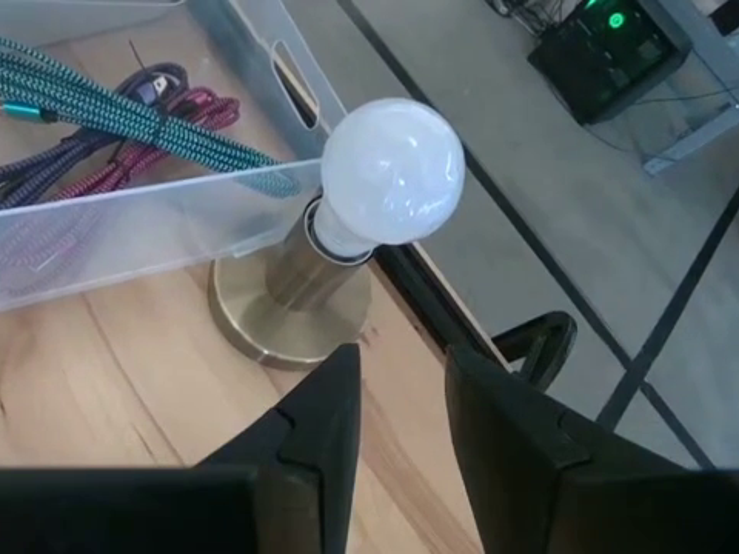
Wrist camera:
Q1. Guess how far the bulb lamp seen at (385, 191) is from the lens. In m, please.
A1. 0.192 meters

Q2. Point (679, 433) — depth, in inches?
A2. 72.7 inches

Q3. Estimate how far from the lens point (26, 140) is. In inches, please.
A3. 10.4 inches

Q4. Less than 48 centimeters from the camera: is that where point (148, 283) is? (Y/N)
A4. Y

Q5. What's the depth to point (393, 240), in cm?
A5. 20.4 centimeters

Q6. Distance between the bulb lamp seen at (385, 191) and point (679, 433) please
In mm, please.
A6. 2095 millimeters

